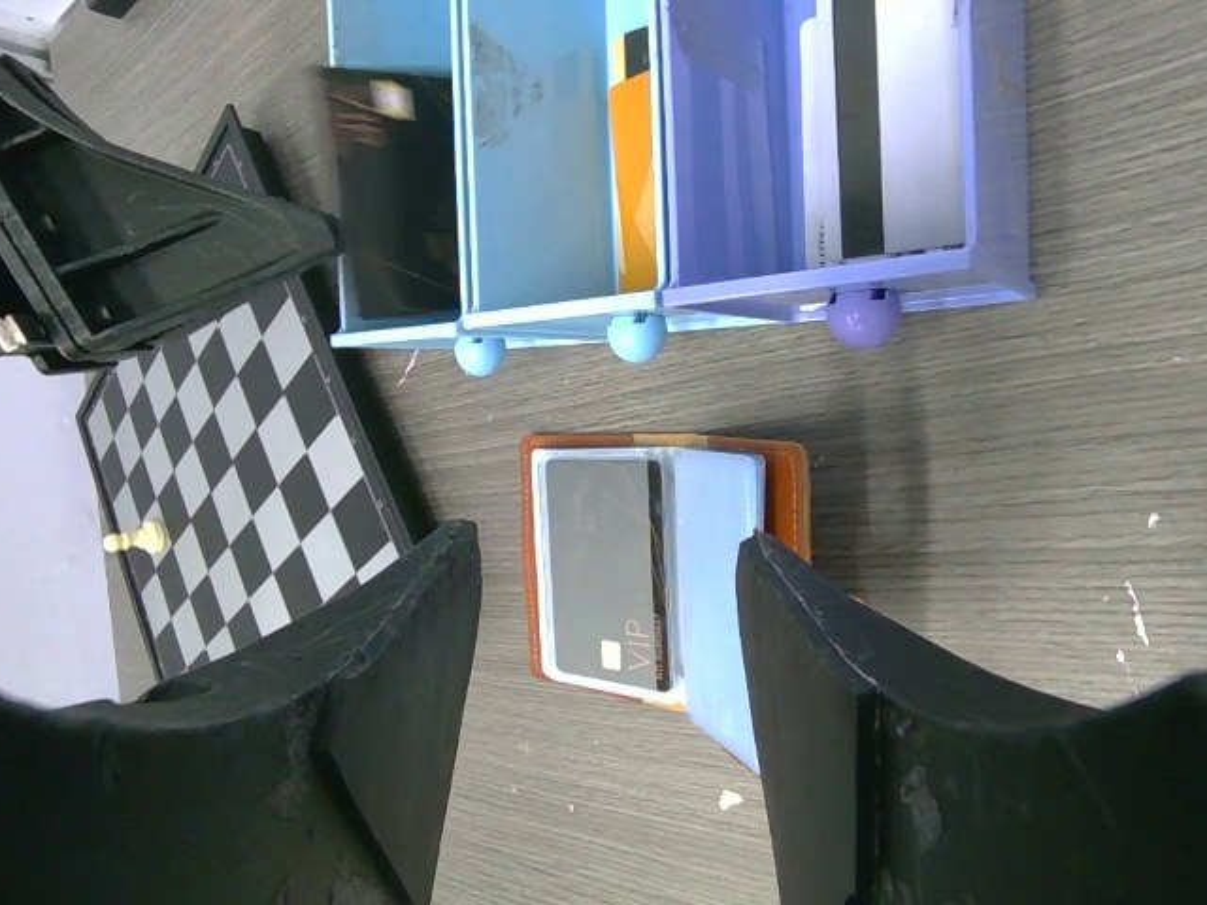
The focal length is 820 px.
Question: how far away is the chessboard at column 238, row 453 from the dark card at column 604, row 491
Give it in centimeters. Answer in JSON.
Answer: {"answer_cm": 26.3}

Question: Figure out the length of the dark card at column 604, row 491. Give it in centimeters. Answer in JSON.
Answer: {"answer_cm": 8.4}

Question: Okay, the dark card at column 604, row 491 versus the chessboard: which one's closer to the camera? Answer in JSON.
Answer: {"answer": "dark card"}

